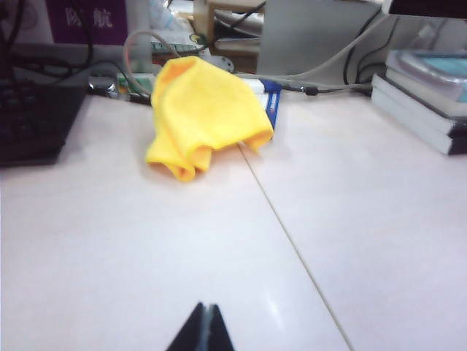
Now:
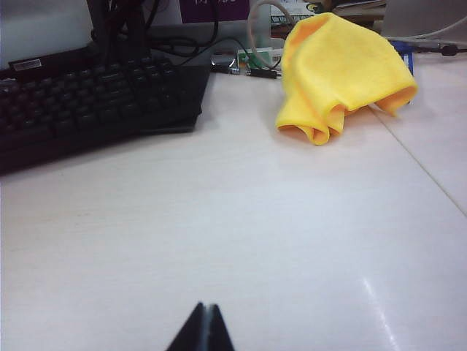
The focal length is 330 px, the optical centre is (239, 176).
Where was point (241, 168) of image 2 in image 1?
[102, 207]
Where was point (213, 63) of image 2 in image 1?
[90, 84]
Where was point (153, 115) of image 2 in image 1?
[5, 148]
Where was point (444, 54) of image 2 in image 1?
[307, 94]
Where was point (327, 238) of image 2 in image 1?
[176, 280]
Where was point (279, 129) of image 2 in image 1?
[149, 164]
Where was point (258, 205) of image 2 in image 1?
[113, 249]
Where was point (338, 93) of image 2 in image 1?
[203, 134]
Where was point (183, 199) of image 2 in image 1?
[30, 246]
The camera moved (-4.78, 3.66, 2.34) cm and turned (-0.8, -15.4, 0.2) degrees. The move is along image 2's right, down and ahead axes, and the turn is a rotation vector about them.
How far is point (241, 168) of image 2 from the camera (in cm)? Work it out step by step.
Same point in image 1: (102, 207)
Lens distortion: small
Corrected for the turn = (102, 207) rotated by (0.8, 15.4, -0.2) degrees = (198, 201)
Parallax in x = 198 - 241 = -43 px
Pixels from centre = 198 - 239 = -41 px
Depth = (focal length * move right - pixels from centre * move ahead) / parallax = (330 * (-4.78) - (-41) * 2.34) / (-43) = (-1577.4 - (-95.94)) / (-43) = -1481.46 / (-43) = 34.5 cm
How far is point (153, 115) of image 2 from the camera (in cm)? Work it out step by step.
Same point in image 1: (5, 148)
Lens distortion: small
Corrected for the turn = (5, 148) rotated by (0.8, 15.4, -0.2) degrees = (119, 148)
Parallax in x = 119 - 153 = -34 px
Pixels from centre = 119 - 239 = -120 px
Depth = (focal length * move right - pixels from centre * move ahead) / parallax = (330 * (-4.78) - (-120) * 2.34) / (-34) = (-1577.4 - (-280.8)) / (-34) = -1296.6 / (-34) = 38.1 cm
